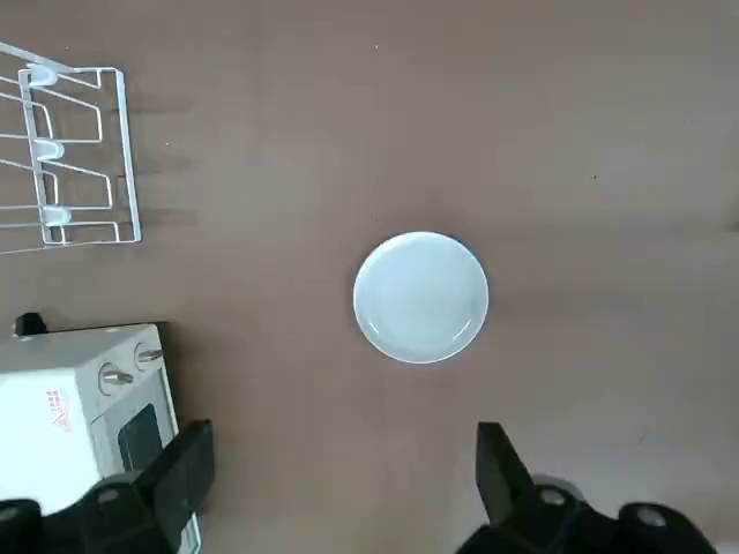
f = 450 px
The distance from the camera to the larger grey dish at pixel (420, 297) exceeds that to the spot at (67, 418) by seventeen centimetres.
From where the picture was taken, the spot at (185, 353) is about sixty-six centimetres away.
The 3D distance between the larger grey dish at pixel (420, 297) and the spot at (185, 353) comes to thirty-six centimetres.
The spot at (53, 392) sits forty-six centimetres from the camera.
